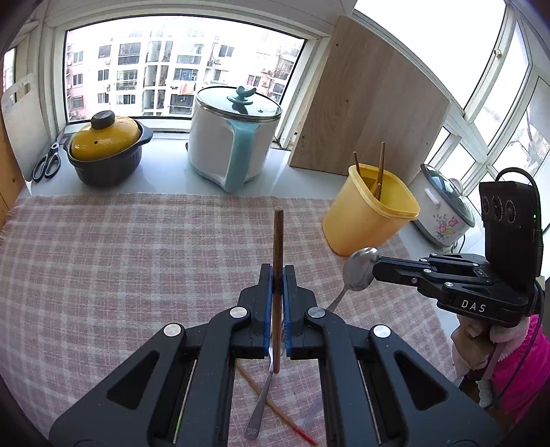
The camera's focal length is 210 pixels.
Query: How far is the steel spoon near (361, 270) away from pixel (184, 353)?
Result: 15.9 centimetres
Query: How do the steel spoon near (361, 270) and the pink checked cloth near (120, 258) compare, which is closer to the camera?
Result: the steel spoon
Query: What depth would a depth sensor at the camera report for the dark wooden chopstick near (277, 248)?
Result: 12.4 centimetres
